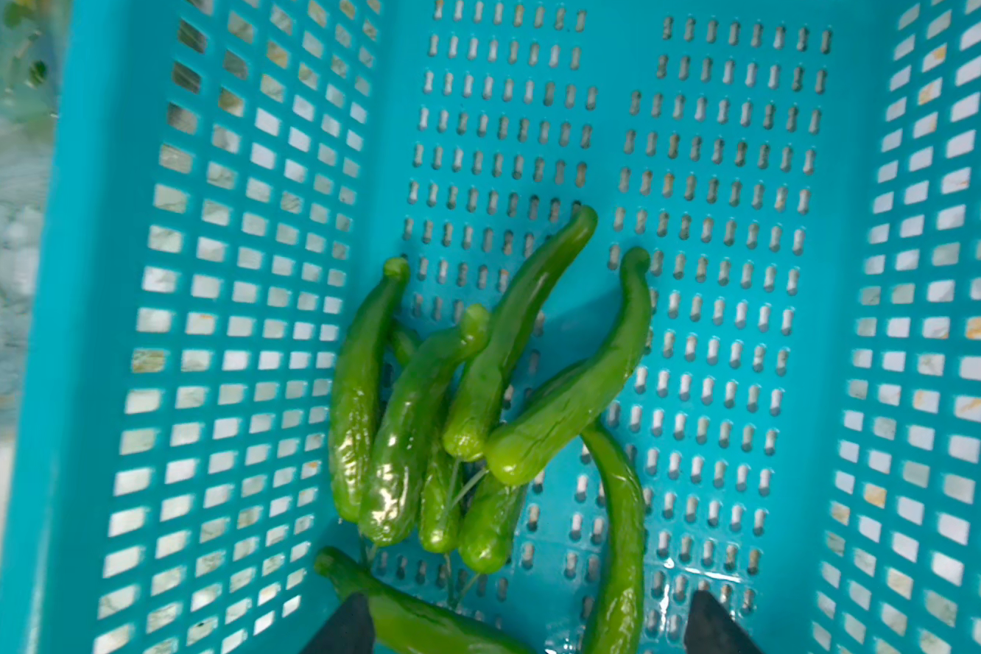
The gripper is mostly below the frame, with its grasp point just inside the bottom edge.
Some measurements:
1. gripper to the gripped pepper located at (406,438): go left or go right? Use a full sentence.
Relative to the end effector, the gripped pepper located at (406,438) falls on the left.
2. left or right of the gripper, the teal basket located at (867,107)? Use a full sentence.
With respect to the fingers, the teal basket located at (867,107) is located on the right.
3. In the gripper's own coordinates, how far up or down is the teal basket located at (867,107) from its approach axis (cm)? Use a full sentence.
The TCP, moving up or down in gripper coordinates to center on the teal basket located at (867,107), needs to go 7.8 centimetres up.
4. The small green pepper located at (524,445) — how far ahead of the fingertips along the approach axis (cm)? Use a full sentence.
In the gripper's forward direction, the gap from the tips to the small green pepper located at (524,445) measures 7.0 centimetres.
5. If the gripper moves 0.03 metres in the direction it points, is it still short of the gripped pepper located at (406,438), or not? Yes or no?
Yes.
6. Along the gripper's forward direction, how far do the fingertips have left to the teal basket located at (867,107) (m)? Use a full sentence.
Measured along the approach axis, the fingertips are short of the teal basket located at (867,107) by 0.149 metres.
